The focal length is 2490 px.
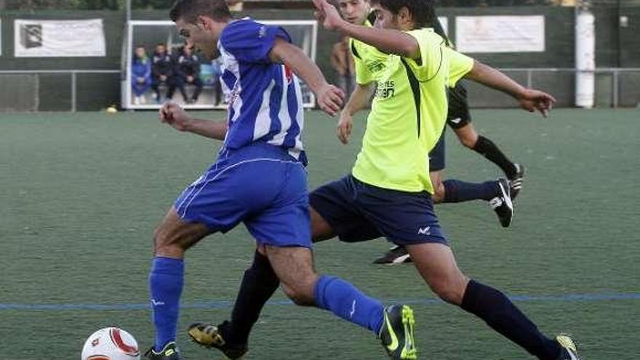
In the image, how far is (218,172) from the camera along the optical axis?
988 cm

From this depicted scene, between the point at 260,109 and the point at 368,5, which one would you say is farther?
the point at 368,5

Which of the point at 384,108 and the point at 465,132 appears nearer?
the point at 384,108

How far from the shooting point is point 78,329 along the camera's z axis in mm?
11672

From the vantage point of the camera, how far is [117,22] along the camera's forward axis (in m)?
48.7

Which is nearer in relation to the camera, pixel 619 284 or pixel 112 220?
pixel 619 284

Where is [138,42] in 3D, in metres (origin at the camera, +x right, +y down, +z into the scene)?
(-3.49, -2.65, 47.91)

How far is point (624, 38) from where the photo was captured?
167 feet

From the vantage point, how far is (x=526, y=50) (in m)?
50.1

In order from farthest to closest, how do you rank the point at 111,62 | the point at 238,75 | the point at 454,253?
1. the point at 111,62
2. the point at 454,253
3. the point at 238,75

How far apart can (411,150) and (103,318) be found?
234cm

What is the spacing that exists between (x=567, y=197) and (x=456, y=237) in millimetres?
4211

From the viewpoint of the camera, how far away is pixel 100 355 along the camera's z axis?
1005cm

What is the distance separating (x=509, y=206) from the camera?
1560 cm

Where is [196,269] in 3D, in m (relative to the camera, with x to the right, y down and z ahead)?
(-0.74, 0.53, 14.87)

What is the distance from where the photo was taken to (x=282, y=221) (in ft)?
32.1

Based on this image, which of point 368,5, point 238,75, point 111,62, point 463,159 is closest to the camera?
point 238,75

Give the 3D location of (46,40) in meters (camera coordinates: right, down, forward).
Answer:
(-5.27, -2.69, 47.88)

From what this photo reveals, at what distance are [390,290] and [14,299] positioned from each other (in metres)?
2.10

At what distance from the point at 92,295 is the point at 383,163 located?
10.4ft

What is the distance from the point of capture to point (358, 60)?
12.4m

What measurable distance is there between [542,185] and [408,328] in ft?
46.8

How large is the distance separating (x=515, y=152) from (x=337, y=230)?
751 inches
